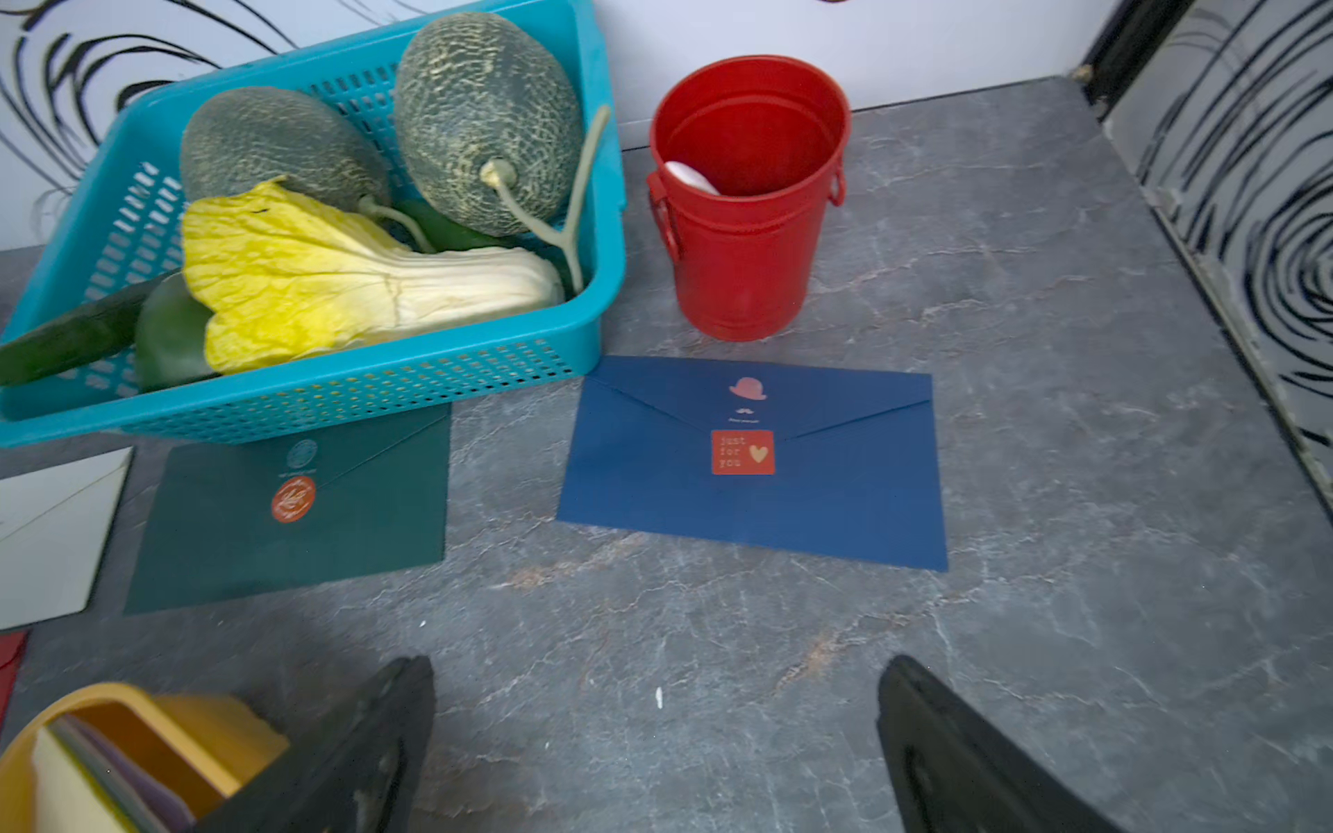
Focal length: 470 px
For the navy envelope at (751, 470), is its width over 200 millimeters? No
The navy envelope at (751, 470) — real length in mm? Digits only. 219
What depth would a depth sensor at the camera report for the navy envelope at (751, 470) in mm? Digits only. 281
